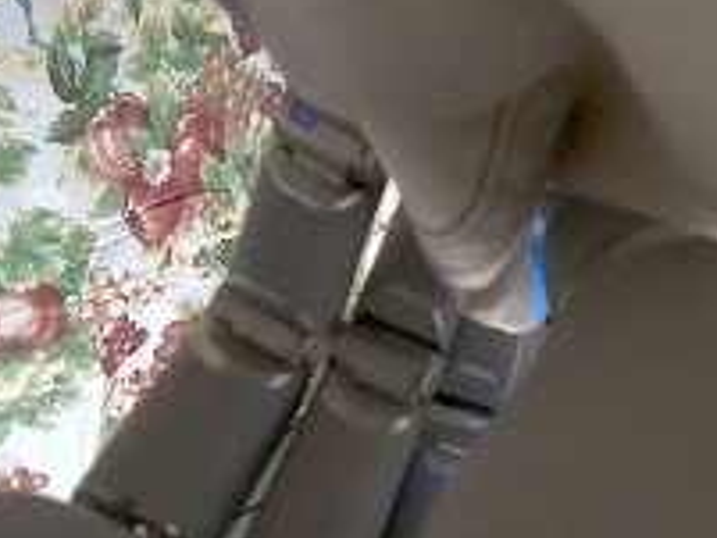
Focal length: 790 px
**Tell me the distance between the camera and the point at [80, 432]. I need it in cm. Return JSON.**
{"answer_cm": 79.8}

**Q: distance between the point at [176, 211] and the point at [76, 354] in cm? Return JSON.**
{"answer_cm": 14.7}

**Does the point at [12, 97] appear closer to the camera than the point at [205, 165] in this picture? Return JSON.**
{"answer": true}

**The point at [176, 211] is less than 110 centimetres from camera, true? Return JSON.**
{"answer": true}

